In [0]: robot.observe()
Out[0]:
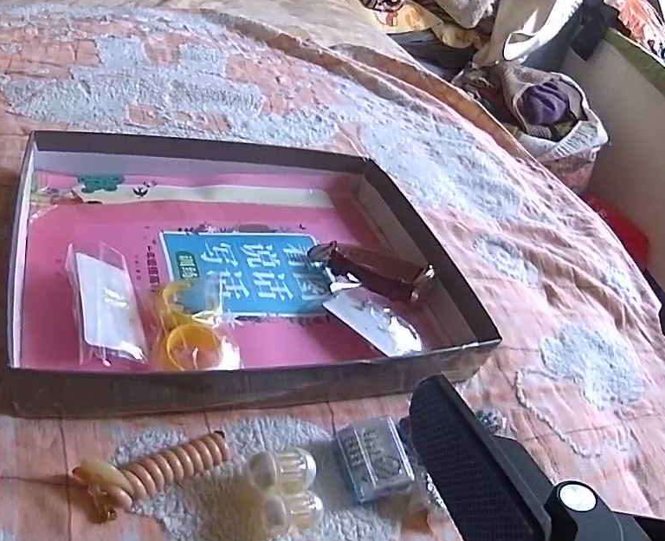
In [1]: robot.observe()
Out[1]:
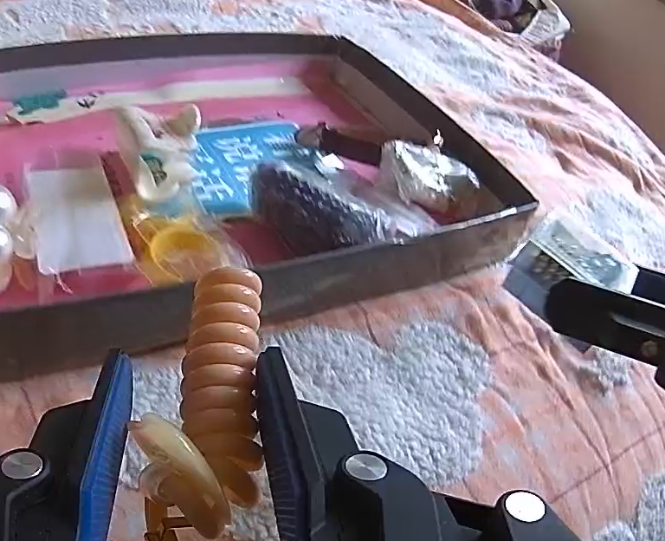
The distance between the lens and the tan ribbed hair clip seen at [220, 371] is 117 millimeters.
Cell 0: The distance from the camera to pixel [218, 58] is 674 millimeters.
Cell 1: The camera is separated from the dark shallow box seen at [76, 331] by 170 millimeters.
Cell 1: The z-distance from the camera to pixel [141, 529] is 156 millimeters.
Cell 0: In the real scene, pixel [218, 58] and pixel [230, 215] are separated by 364 millimeters, point to point.
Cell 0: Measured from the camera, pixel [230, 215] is 413 millimeters away.
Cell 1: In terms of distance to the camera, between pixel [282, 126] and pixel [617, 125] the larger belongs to pixel [617, 125].
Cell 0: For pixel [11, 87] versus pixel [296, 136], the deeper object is pixel [296, 136].
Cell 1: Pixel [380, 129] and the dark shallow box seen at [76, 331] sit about 278 millimeters from each other.
